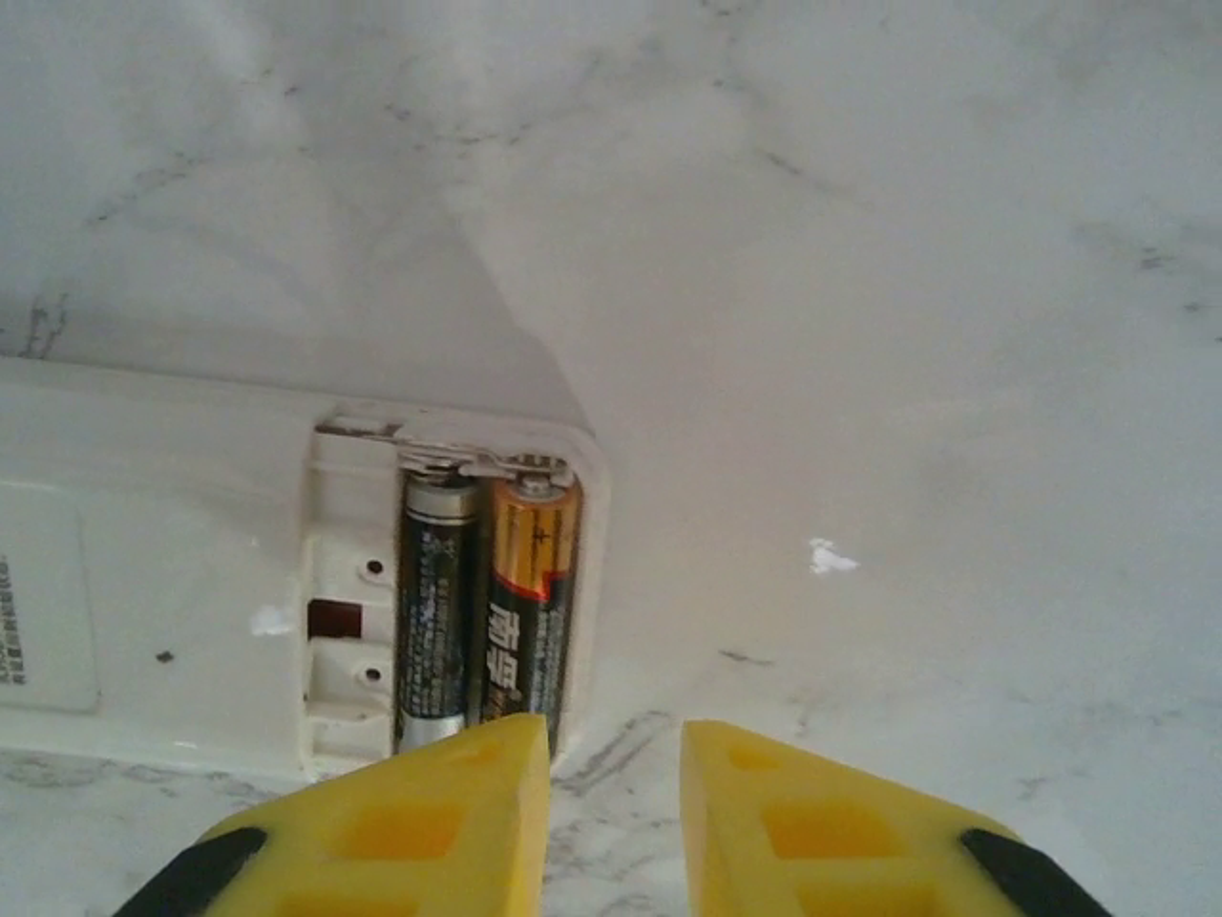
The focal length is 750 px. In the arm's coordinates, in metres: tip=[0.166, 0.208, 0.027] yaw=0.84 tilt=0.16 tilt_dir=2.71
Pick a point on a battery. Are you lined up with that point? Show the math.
Battery: pixel (440, 554)
Going straight down, the gripper lands at: (622, 668)
Gap right in the image ≈ -0.021 m
Gap up in the image ≈ 0.024 m
Image right, in the arm's axes = (cos(yaw), sin(yaw)) = (cos(0.84), sin(0.84)) = (0.667, 0.745)
Image up, in the arm's axes = (-sin(yaw), cos(yaw)) = (-0.745, 0.667)
Move = gap right · image right + gap up · image up = -0.021 · (0.667, 0.745) + 0.024 · (-0.745, 0.667) = (-0.032, 0.000) m
Target = tip + move = (0.166, 0.208) + (-0.032, 0.000) = (0.134, 0.208) m
Length of the move = √((-0.032)² + 0.000²) = 0.032 m
Lined up (within 0.02 m)? 0.032 ≥ 0.02, so no
